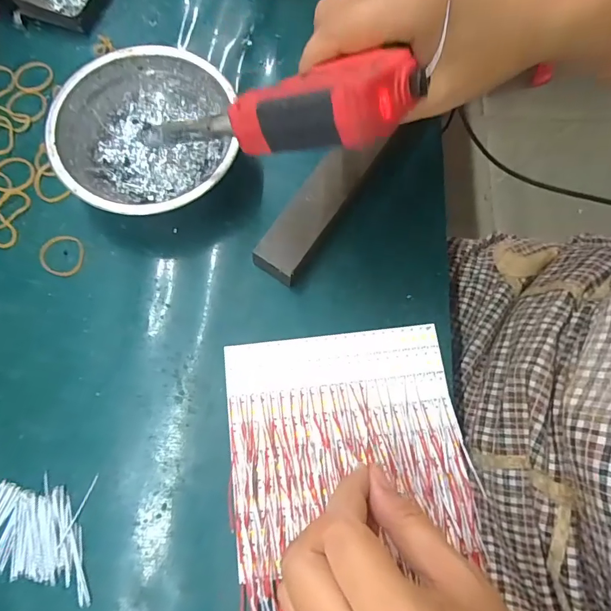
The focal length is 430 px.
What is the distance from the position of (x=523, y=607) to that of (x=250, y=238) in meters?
0.316

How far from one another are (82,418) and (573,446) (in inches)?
11.29

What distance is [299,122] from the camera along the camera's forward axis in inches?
7.81

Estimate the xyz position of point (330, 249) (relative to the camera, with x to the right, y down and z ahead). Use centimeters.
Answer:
(1.8, -4.1, 31.2)

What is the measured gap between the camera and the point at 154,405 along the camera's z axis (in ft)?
0.908

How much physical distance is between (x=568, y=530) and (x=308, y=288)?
0.221 m

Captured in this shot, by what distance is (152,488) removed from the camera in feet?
0.863

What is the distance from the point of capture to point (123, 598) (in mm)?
246

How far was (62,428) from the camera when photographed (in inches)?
10.66

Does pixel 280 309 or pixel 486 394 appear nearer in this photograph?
pixel 280 309

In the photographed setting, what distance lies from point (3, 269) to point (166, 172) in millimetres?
132

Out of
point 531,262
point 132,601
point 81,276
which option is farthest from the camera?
point 531,262

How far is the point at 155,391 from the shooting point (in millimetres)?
279

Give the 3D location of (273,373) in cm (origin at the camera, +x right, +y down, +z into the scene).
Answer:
(-2.1, 4.5, 28.2)

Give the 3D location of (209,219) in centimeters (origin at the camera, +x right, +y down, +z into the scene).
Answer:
(-7.0, -6.3, 31.2)

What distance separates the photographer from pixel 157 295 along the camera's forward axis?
29.7cm

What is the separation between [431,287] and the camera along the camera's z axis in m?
0.300

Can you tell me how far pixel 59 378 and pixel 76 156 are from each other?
15.2cm

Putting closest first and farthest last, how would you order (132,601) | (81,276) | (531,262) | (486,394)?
(132,601)
(81,276)
(486,394)
(531,262)

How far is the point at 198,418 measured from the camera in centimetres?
27.5

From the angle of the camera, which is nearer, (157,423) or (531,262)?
(157,423)

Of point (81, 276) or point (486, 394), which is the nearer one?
point (81, 276)

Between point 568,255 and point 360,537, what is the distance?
32.4cm
